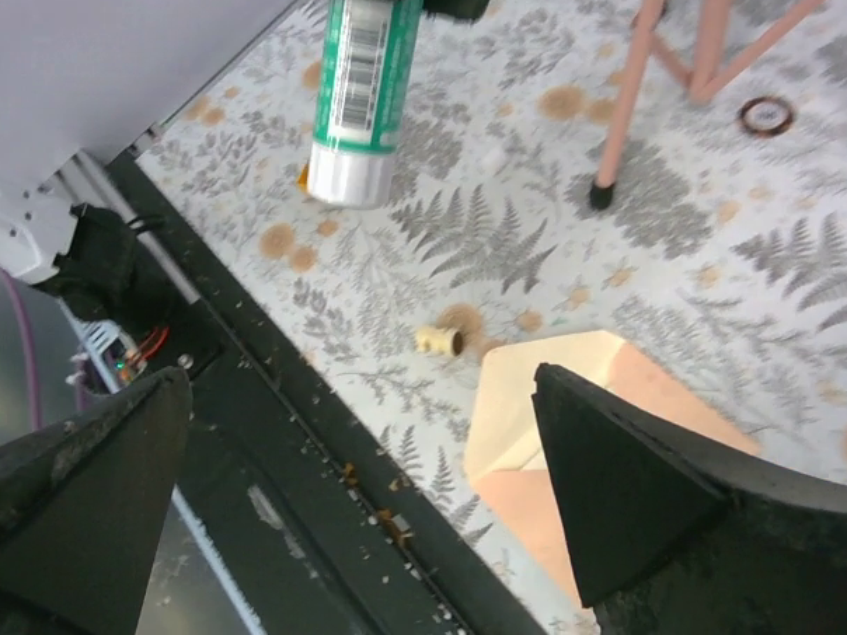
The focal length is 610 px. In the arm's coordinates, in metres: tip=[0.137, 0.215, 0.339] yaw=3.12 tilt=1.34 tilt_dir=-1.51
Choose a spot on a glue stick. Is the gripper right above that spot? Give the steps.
Glue stick: at (372, 24)
Where the gripper would land: (524, 523)
Offset right in the picture ≈ 0.023 m (as if seen from straight overhead; perspective puts the point's pixel left of the landing spot)
Offset up in the picture ≈ 0.052 m
Picture right, in the arm's axes = (cos(yaw), sin(yaw)) = (cos(3.12), sin(3.12)) = (-1.000, 0.022)
Picture up, in the arm's axes = (-sin(yaw), cos(yaw)) = (-0.022, -1.000)
Move = offset right * picture right + offset up * picture up = 0.023 * (-1.000, 0.022) + 0.052 * (-0.022, -1.000) = (-0.024, -0.051) m
Goal = tip + move = (0.137, 0.215) + (-0.024, -0.051) = (0.113, 0.164) m
Length of the move = sqrt((-0.024)^2 + (-0.051)^2) = 0.056 m
Lined up (within 0.02 m)? 0.056 >= 0.02, so no
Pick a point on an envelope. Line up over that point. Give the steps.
Envelope: at (599, 355)
Where the gripper would land: (524, 523)
Offset right in the picture ≈ 0.068 m
Offset up in the picture ≈ 0.118 m
Picture right, in the arm's axes = (cos(yaw), sin(yaw)) = (cos(3.12), sin(3.12)) = (-1.000, 0.022)
Picture up, in the arm's axes = (-sin(yaw), cos(yaw)) = (-0.022, -1.000)
Move = offset right * picture right + offset up * picture up = 0.068 * (-1.000, 0.022) + 0.118 * (-0.022, -1.000) = (-0.071, -0.117) m
Goal = tip + move = (0.137, 0.215) + (-0.071, -0.117) = (0.066, 0.098) m
Length of the move = sqrt((-0.071)^2 + (-0.117)^2) = 0.137 m
Lined up before the move (within 0.02 m)? 0.137 >= 0.02, so no
